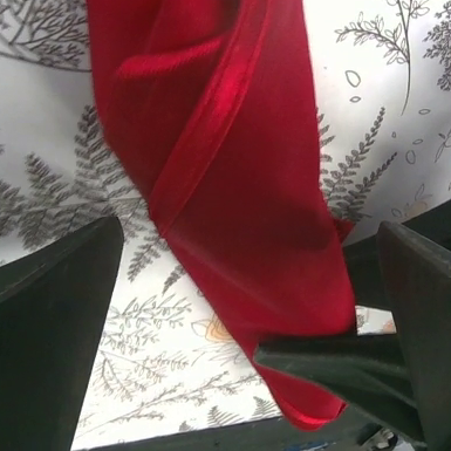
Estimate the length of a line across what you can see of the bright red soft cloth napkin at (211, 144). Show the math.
Actual span ≈ 5.4 cm
Opposite edges: (121, 159), (316, 127)
Span in pixels = √((316 - 121)² + (159 - 127)²) = 198 px
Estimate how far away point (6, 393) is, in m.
0.082
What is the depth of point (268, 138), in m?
0.118
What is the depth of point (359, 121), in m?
0.168
